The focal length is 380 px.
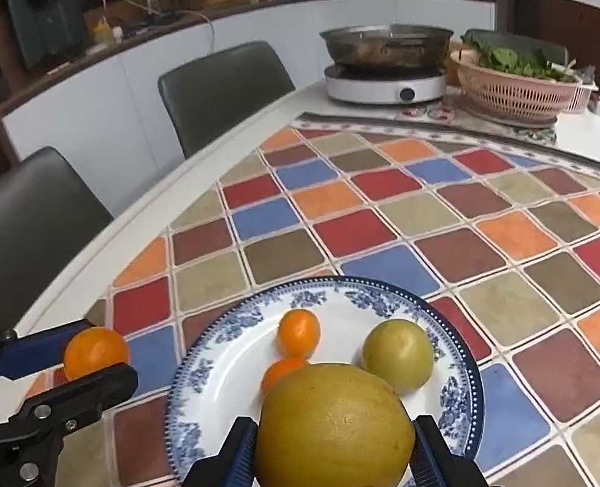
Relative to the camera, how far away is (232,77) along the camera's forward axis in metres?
0.878

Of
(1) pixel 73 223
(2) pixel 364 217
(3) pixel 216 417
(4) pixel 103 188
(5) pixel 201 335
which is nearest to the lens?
(3) pixel 216 417

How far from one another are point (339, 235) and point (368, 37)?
1.420 feet

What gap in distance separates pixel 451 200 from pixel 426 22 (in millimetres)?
1538

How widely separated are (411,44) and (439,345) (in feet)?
1.729

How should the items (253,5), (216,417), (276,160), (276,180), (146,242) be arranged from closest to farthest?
(216,417)
(146,242)
(276,180)
(276,160)
(253,5)

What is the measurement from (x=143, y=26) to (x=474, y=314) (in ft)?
5.133

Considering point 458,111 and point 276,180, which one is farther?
point 458,111

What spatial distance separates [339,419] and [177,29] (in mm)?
1315

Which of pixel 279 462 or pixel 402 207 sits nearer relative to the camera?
pixel 279 462

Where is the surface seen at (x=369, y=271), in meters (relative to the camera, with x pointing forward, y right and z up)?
(0.333, 0.062, -0.024)

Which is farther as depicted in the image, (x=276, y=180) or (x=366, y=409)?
(x=276, y=180)

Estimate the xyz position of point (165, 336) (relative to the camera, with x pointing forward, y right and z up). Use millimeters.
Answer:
(315, -121, -78)

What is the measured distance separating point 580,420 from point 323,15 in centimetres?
196.6

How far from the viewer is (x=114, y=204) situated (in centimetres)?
102.9

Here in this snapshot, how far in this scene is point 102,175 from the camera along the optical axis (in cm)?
97.1

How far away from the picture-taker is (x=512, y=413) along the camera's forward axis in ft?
0.668

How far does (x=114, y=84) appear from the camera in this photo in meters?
0.935

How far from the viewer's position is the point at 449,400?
0.697 ft

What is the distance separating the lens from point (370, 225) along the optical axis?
15.27 inches

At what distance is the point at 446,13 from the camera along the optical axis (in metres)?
1.427

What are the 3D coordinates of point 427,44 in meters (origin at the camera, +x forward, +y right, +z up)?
(0.580, 0.210, 0.365)

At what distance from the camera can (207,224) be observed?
44.5cm
